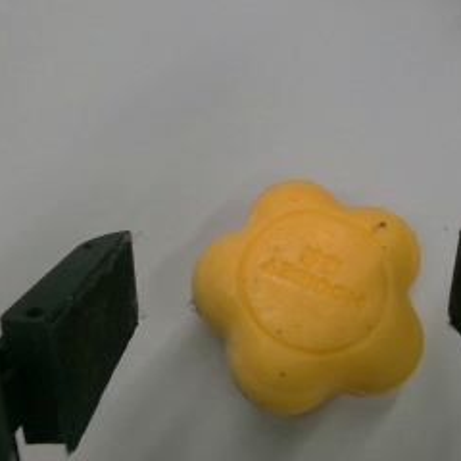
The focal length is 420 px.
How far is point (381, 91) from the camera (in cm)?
17.7
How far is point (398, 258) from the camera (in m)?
0.11
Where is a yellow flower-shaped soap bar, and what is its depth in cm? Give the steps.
Location: (302, 281)
Edges: (205, 320), (417, 265)
Size in pixels = √((417 − 205)² + (320 − 265)²) = 219 px
Physical size ≈ 6.1 cm
Distance = focal length × physical size / size in pixels = 420 × 6.1 / 219 = 11.7 cm
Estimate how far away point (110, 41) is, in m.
0.19
